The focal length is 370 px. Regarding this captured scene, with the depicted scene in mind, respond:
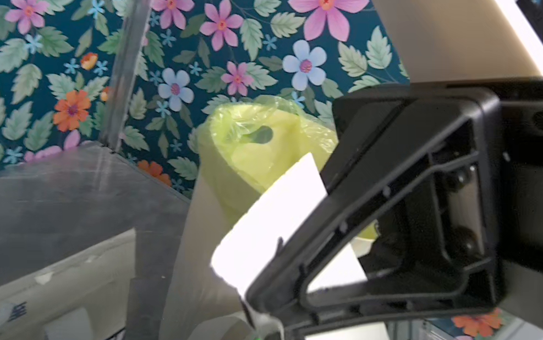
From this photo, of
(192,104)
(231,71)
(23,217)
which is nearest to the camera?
(23,217)

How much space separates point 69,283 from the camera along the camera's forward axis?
0.252 m

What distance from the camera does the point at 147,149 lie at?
0.876 metres

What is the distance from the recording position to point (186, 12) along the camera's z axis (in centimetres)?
73.9

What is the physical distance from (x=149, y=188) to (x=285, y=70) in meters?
0.366

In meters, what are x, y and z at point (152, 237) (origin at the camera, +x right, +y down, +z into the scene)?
(-0.212, 0.110, 0.686)

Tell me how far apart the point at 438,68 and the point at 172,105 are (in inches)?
29.43

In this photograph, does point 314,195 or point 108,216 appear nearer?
point 314,195

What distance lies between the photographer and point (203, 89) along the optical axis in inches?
30.72

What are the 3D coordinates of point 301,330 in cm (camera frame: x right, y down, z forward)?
(0.9, 4.2, 10.8)

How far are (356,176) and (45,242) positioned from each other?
616mm

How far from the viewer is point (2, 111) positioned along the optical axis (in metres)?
0.643

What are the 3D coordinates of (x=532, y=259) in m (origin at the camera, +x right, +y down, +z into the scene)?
(0.080, 0.026, 0.111)

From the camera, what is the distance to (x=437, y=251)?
0.121 m

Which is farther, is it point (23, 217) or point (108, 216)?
point (108, 216)

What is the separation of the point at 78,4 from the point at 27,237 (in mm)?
381

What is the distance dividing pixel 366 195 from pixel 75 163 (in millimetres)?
794

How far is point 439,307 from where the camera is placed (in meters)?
0.120

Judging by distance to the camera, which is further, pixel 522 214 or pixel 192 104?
pixel 192 104

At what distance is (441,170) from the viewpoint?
0.108 m

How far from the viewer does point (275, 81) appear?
0.720 metres

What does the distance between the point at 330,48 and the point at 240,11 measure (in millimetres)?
190

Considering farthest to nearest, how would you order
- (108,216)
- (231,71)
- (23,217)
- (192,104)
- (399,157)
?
1. (192,104)
2. (231,71)
3. (108,216)
4. (23,217)
5. (399,157)
